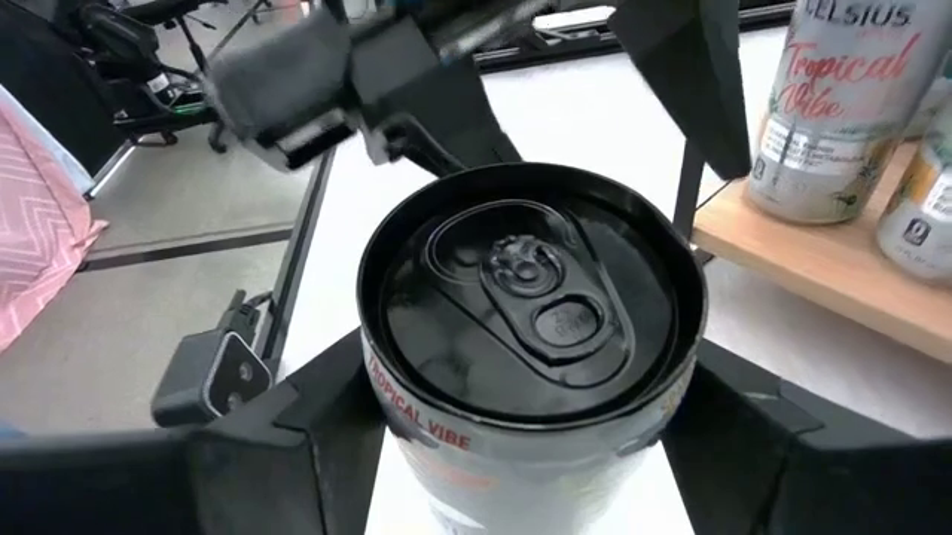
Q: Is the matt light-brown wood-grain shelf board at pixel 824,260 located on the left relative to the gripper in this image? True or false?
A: false
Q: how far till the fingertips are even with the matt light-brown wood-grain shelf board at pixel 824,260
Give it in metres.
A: That'd be 0.111 m.
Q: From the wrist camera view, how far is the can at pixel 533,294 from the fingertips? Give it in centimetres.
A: Roughly 3.4 cm.
